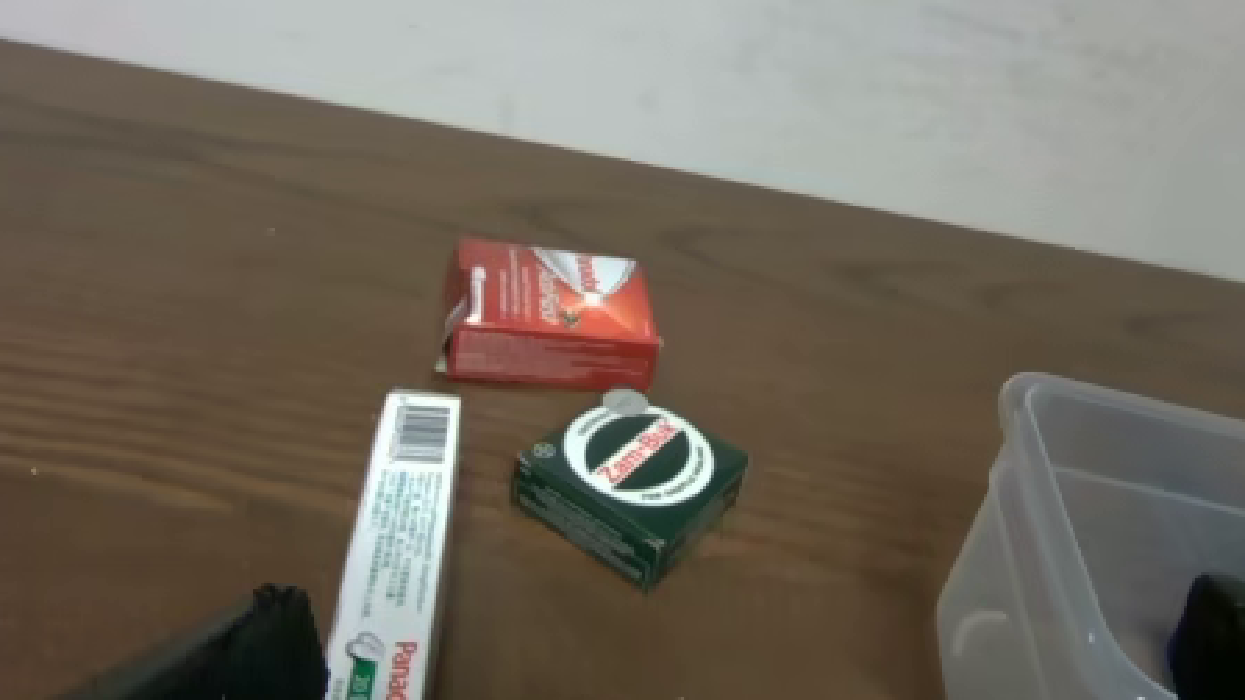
What's the minimum gripper opening that fits around the red box @ 548,309?
A. 0.8 centimeters
B. 8.7 centimeters
C. 4.0 centimeters
D. 1.8 centimeters
B
need width of the dark green box @ 629,481
A. 6.3 centimeters
B. 9.8 centimeters
C. 4.0 centimeters
A
How far does the camera sit from the white Panadol box @ 390,595?
A. 22.6 centimeters
B. 10.4 centimeters
A
Guess how far the dark green box @ 629,481 is from the lens.
A. 15.6 centimeters
B. 31.9 centimeters
B
